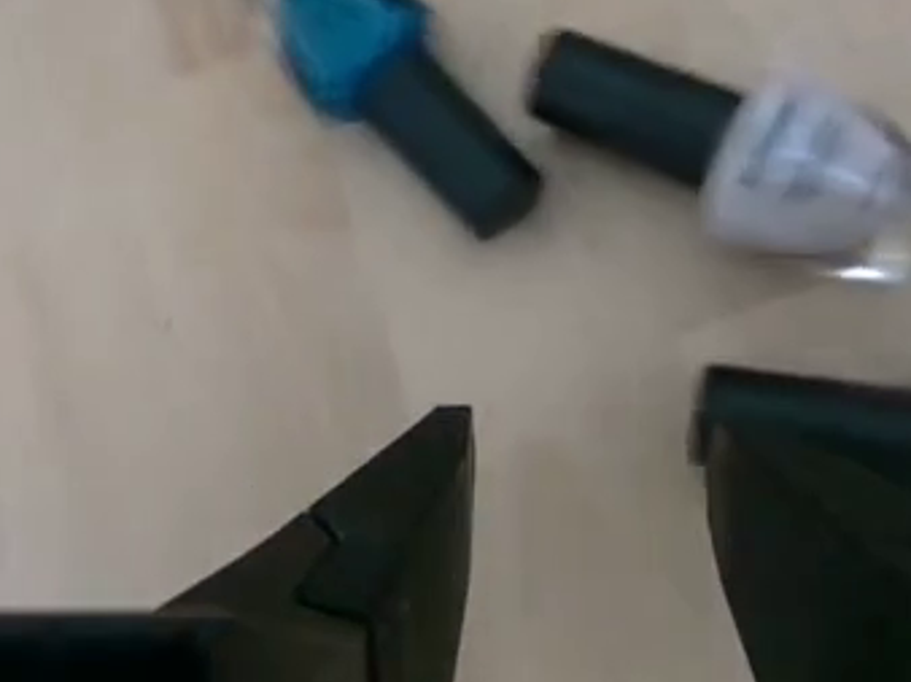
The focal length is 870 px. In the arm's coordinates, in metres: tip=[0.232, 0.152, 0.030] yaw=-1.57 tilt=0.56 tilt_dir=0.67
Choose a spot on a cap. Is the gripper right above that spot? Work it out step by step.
Cap: pixel (618, 98)
Going straight down, the gripper lands at: (634, 419)
Error right in the image ≈ 0.000 m
Error up in the image ≈ 0.049 m
Image right, in the arm's axes = (cos(yaw), sin(yaw)) = (cos(-1.57), sin(-1.57)) = (0.001, -1.000)
Image up, in the arm's axes = (-sin(yaw), cos(yaw)) = (1.000, 0.001)
Move = error right × image right + error up × image up = 0.000 × (0.001, -1.000) + 0.049 × (1.000, 0.001) = (0.049, 0.000) m
Goal = tip + move = (0.232, 0.152) + (0.049, 0.000) = (0.281, 0.152) m
Distance to move = √(0.049² + 0.000²) = 0.049 m
Lined up (within 0.02 m)? 0.049 ≥ 0.02, so no
